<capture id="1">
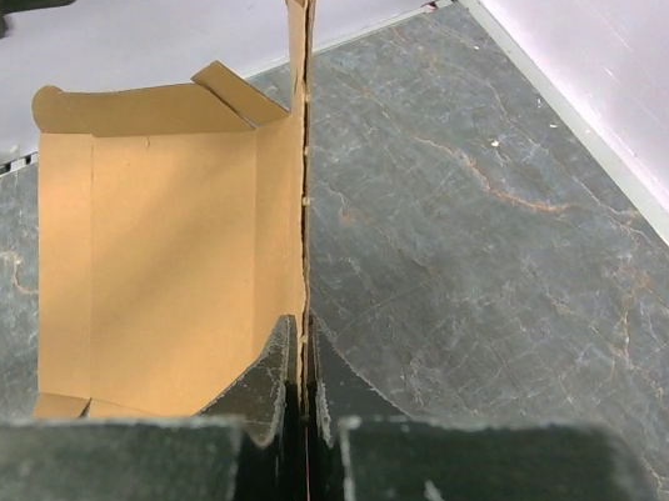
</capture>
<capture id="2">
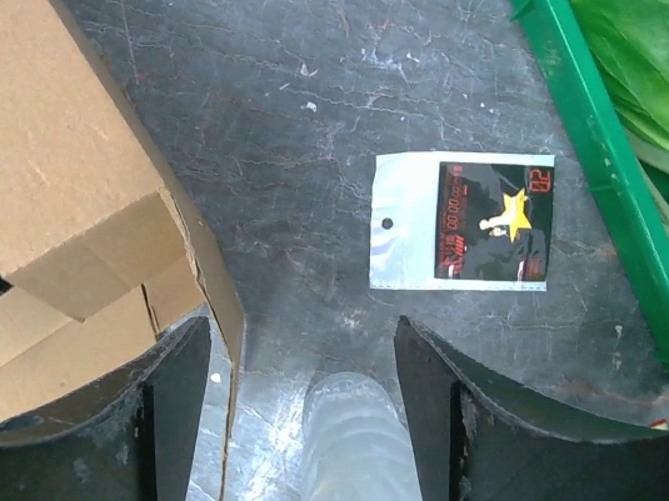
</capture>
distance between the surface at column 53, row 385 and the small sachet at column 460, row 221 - 12.4 inches
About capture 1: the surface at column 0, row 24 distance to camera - 6.8 inches
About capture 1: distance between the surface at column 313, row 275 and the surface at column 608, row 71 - 14.3 inches
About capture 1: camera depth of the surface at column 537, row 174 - 20.8 inches
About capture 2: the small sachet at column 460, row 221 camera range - 13.4 inches
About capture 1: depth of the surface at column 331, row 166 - 22.2 inches
